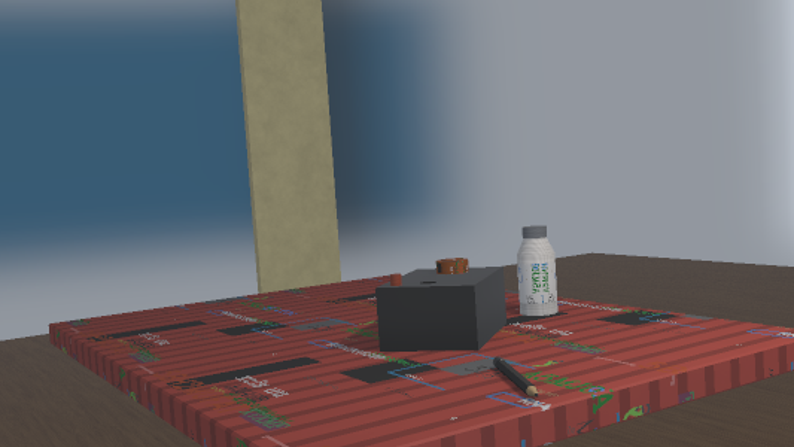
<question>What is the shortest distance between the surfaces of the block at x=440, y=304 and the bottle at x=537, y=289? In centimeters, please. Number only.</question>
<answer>5.0</answer>
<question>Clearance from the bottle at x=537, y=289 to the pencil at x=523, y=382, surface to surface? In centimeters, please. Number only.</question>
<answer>26.1</answer>
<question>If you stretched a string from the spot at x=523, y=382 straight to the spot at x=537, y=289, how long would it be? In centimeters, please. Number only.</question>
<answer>35.5</answer>
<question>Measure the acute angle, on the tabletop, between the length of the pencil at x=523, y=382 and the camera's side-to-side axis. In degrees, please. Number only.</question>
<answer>82</answer>
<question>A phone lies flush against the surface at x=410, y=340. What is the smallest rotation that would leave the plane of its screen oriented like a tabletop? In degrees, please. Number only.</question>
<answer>90</answer>
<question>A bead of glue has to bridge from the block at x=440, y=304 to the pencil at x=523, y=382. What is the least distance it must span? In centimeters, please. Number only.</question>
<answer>7.7</answer>
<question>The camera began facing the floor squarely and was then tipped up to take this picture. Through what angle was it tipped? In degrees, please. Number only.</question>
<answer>86</answer>
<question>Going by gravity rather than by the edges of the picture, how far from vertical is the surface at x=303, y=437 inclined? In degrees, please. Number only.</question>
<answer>90</answer>
